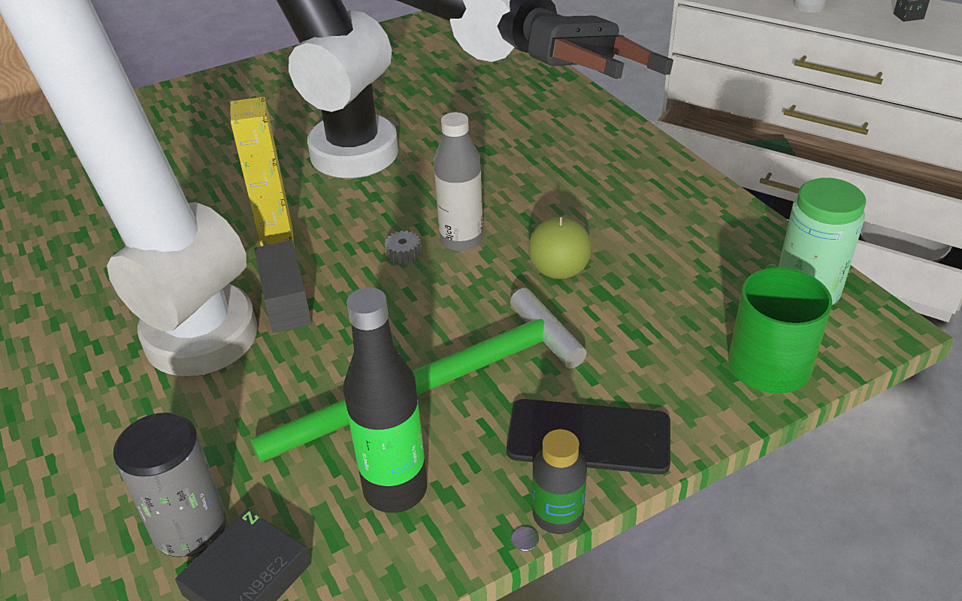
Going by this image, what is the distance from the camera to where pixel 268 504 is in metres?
0.850

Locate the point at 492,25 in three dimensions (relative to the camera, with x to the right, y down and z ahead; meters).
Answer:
(0.014, -0.337, 1.135)

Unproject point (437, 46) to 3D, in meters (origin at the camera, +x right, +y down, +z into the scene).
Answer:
(-0.071, -0.416, 1.518)

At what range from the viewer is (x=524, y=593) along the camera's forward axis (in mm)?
1505

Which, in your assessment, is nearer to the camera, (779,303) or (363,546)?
(363,546)

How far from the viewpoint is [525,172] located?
123.7 cm

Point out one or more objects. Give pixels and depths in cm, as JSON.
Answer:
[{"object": "coin", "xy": [524, 539], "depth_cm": 81.1}, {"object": "can", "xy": [170, 483], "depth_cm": 74.4}]

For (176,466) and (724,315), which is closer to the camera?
(176,466)

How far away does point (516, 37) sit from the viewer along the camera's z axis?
1.120 metres

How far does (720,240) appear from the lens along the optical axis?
1.116 metres

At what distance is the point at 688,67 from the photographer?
6.387ft

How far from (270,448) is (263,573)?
14.0 cm

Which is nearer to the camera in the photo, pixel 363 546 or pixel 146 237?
pixel 363 546

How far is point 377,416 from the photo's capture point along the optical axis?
2.463ft

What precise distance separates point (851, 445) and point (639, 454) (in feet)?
3.289

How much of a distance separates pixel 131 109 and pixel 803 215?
0.667m

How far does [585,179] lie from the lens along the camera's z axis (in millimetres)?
1221

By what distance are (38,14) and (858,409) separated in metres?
1.545
